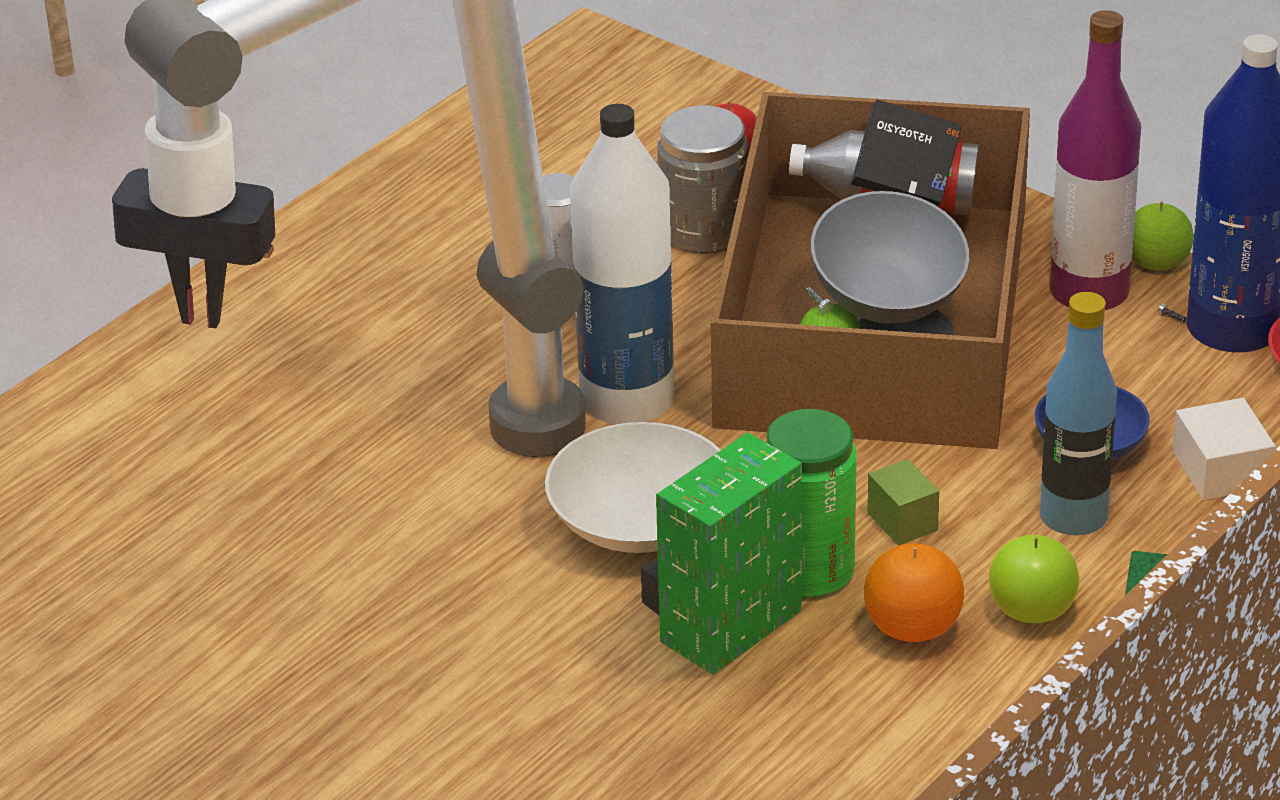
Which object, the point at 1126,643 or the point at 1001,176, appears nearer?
the point at 1126,643

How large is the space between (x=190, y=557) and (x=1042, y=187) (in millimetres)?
1968

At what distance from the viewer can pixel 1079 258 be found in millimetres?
3326

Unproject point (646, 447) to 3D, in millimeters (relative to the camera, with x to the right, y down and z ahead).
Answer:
(6, 43, 3173)

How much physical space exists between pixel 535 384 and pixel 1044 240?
0.58 m

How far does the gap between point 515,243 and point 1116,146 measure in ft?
1.90

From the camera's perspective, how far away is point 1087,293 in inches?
117.87

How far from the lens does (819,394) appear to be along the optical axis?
10.472ft

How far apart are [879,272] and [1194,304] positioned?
0.29 meters

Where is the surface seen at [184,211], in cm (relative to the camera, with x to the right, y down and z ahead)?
(-36.5, -15.1, 284.0)

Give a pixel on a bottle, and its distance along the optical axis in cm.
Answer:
(623, 276), 313.9 cm

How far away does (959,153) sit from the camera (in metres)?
3.40

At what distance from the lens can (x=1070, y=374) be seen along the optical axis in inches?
118.57

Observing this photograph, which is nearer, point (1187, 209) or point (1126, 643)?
point (1126, 643)

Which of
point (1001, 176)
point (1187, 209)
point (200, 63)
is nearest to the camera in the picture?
point (200, 63)

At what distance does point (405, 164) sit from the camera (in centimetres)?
358.7

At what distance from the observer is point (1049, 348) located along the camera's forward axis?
331.6 centimetres

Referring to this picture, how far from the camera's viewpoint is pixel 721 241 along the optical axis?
3439 millimetres
